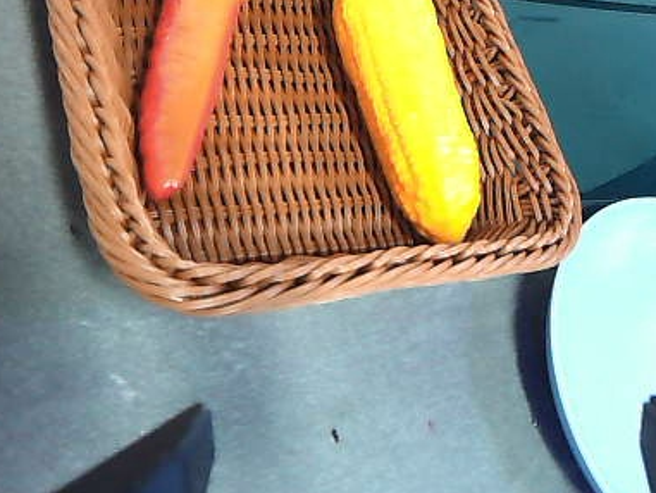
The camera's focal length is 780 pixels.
<question>Suppose the image is cut down the middle and the two halves trade places. Would the part of the flat black tray @ x=641, y=78 then sit in the right-hand half?</question>
<answer>No</answer>
<question>Pushed sideways the short way to the frame's border, which border does the carrot hit, left or right?</question>
<answer>Left</answer>
<question>Tapping the carrot on its right side as the camera sees it: will that move the carrot away from the corn?</question>
<answer>Yes</answer>
<question>If the arm reached for the image centre instead of the flat black tray @ x=641, y=78, which way would it need to shift to reach the flat black tray @ x=641, y=78, left or right?</question>
<answer>Right</answer>
